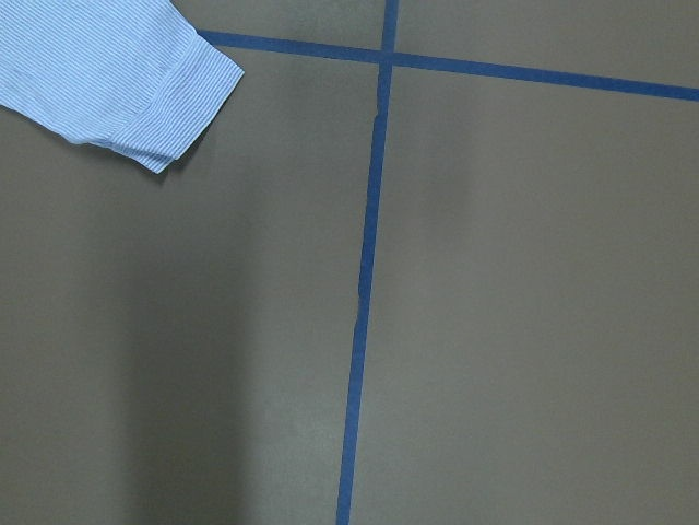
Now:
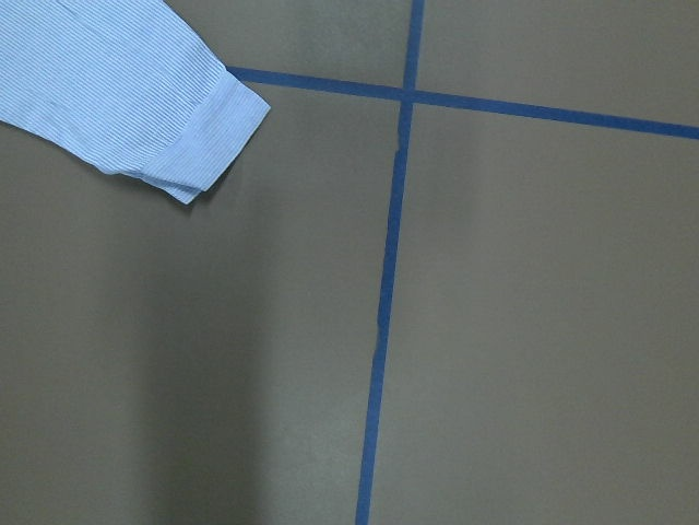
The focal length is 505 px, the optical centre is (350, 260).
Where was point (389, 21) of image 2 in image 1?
out of view
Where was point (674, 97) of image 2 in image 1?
[661, 57]
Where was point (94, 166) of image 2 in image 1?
[61, 136]
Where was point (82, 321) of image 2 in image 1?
[53, 296]
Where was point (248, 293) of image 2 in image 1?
[225, 265]
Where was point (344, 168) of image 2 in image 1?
[322, 135]
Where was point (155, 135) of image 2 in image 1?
[124, 102]
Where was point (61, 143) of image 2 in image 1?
[26, 112]
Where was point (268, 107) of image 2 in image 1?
[241, 72]
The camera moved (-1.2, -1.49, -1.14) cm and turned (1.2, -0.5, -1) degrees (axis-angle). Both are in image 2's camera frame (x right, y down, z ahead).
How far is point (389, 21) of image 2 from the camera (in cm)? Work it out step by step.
Same point in image 1: out of view, so can't triangulate
Depth ≈ 39.9 cm
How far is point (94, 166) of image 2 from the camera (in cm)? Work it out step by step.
Same point in image 1: (61, 136)
Lens distortion: small
Without the rotation = (61, 136) rotated by (-1.2, 0.5, 1) degrees = (70, 143)
Disparity in x = 70 − 94 = -24 px
Pixels from centre = 70 − 350 = -280 px
Depth = (focal length × move right − pixels from centre × move ahead) / disparity = (505 × (-1.2) − (-280) × (-1.14)) / (-24) = (-606 − 319.2) / (-24) = -925.2 / (-24) = 38.6 cm
